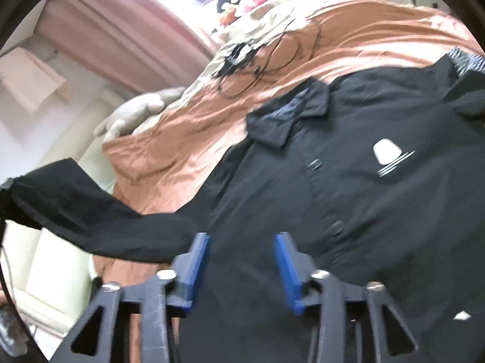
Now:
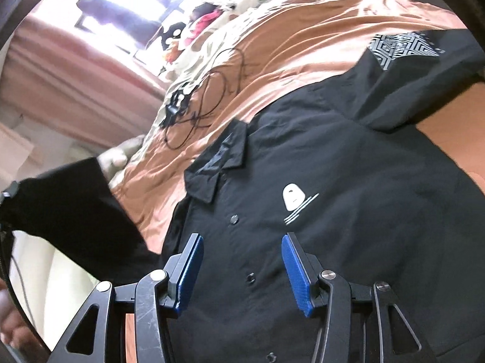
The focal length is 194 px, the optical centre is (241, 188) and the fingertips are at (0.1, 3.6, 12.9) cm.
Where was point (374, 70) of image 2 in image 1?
[453, 72]
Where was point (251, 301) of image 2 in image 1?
[336, 254]
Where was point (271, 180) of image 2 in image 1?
[361, 134]
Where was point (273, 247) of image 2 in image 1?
[368, 196]
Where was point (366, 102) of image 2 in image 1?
[450, 92]
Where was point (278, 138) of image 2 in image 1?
[366, 100]
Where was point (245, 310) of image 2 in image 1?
[327, 264]
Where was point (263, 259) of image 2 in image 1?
[353, 208]
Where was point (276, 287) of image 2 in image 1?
[371, 238]
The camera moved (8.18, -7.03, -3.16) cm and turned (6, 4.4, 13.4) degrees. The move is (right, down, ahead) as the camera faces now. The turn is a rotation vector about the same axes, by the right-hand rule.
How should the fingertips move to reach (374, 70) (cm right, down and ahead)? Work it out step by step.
Match in image 1: (453, 72)
Lens distortion: too large to triangulate
Depth ≈ 17.2 cm
Right of the camera ≈ 17.2 cm
Down from the camera ≈ -15.4 cm
From the fingertips = (right, down, depth) − fingertips = (17.2, -15.4, 17.2) − (0.1, 3.6, 12.9) = (17.1, -19.0, 4.3) cm
Would closing now pinch that exact spot? no
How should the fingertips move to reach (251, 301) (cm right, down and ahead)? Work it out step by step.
Match in image 1: (336, 254)
Lens distortion: too large to triangulate
Depth ≈ 19.4 cm
Right of the camera ≈ 1.0 cm
Down from the camera ≈ 12.9 cm
From the fingertips = (right, down, depth) − fingertips = (1.0, 12.9, 19.4) − (0.1, 3.6, 12.9) = (0.9, 9.3, 6.5) cm
Would closing now pinch that exact spot? no
